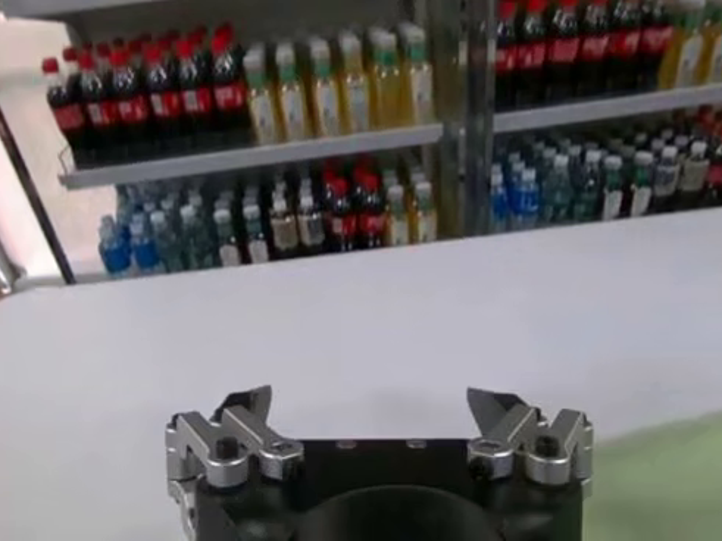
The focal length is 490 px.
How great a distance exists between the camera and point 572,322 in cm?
36.1

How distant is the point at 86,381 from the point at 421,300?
0.872 ft

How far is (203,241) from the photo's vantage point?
1.204 meters

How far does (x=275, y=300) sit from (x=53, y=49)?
1432 mm

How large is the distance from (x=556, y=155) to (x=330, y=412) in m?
1.145

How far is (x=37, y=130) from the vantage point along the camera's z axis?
1481mm

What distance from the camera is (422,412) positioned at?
0.301 meters

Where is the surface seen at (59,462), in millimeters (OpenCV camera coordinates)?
(-187, 119, 289)

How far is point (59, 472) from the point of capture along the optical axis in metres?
0.283

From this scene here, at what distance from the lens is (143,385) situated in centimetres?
34.3

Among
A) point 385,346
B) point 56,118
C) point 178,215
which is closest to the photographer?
point 385,346

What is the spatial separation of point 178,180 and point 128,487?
119.4 centimetres

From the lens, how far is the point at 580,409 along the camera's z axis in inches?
11.53

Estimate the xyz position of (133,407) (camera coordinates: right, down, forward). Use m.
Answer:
(-0.157, 0.094, 0.325)

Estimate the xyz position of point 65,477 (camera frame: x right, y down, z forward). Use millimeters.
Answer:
(-177, 124, 279)

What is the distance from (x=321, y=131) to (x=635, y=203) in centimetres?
82.7

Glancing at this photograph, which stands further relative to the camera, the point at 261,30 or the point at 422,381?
the point at 261,30

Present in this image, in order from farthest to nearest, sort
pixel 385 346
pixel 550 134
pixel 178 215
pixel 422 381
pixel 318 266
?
pixel 550 134 > pixel 178 215 > pixel 318 266 > pixel 385 346 > pixel 422 381

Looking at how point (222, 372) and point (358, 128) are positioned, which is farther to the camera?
point (358, 128)

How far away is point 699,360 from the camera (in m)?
0.318

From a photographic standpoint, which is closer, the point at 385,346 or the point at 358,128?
the point at 385,346

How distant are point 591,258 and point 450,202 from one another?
0.777 m

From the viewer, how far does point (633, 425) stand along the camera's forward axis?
10.99 inches
